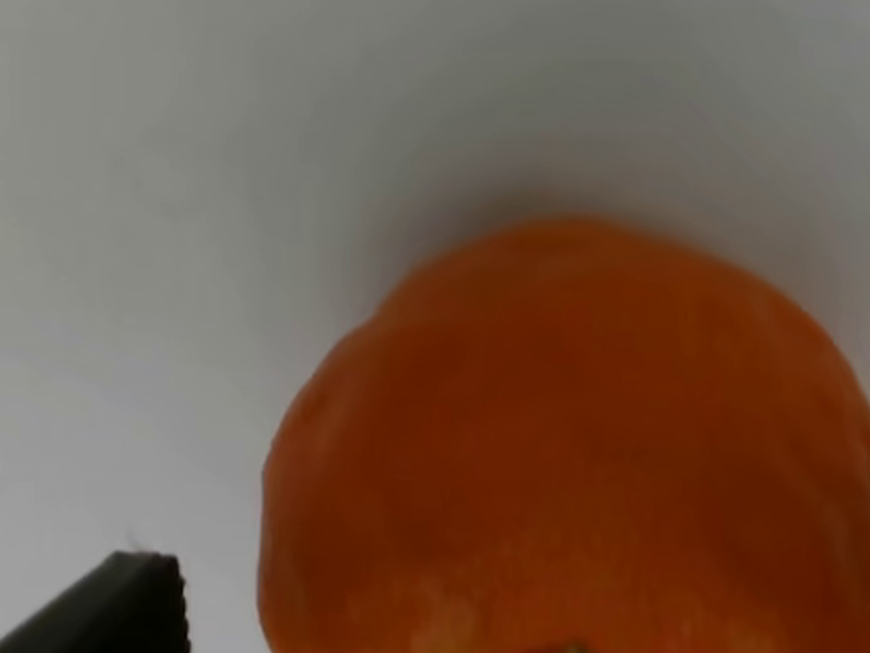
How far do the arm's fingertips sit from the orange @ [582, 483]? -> 1.0 centimeters
